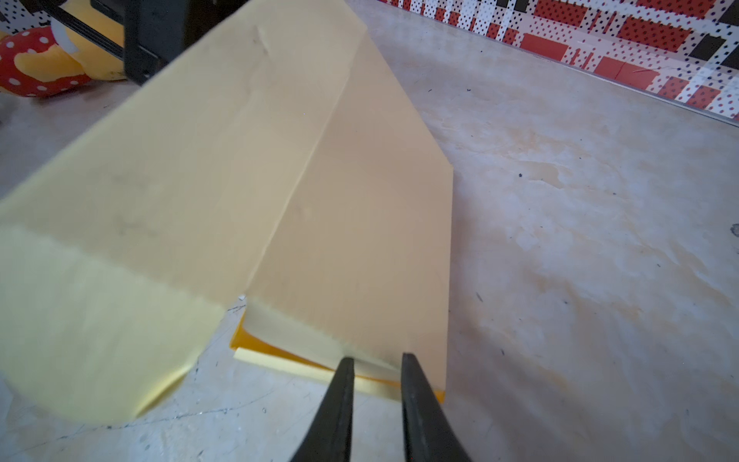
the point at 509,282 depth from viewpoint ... 7.4in
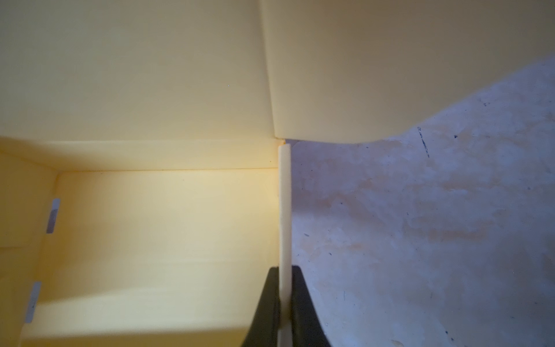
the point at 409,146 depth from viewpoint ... 9.9in
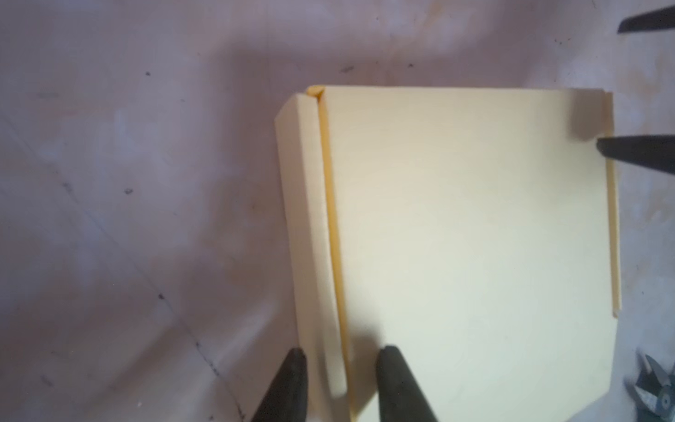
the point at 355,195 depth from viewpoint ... 3.6in
